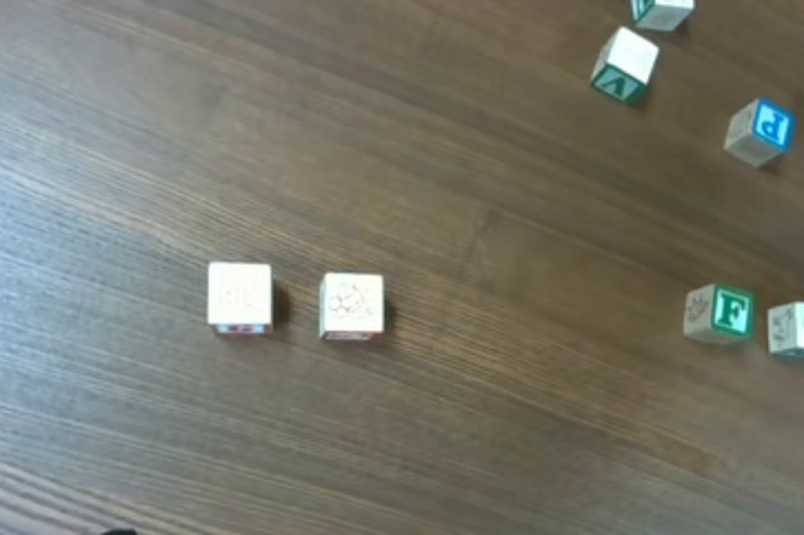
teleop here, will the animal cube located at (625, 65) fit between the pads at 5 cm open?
Yes
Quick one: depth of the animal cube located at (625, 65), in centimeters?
45.5
